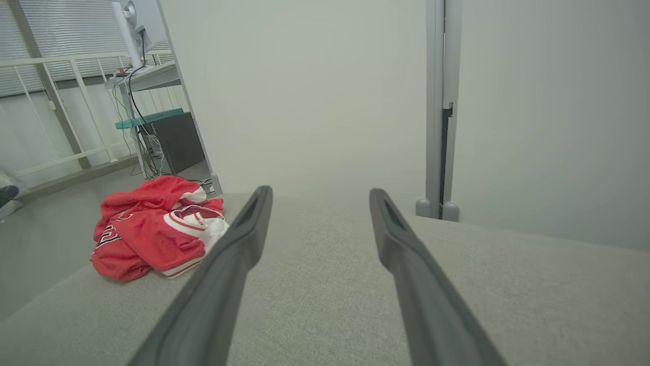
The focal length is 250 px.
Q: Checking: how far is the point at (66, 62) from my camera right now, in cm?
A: 238.4 cm.
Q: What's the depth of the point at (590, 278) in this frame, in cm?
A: 25.6 cm.
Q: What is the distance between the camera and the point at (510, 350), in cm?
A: 19.8 cm.
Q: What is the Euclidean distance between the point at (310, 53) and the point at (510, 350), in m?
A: 0.769 m.
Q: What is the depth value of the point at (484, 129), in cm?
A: 56.9 cm.
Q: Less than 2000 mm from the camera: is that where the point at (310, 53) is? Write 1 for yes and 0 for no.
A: 1
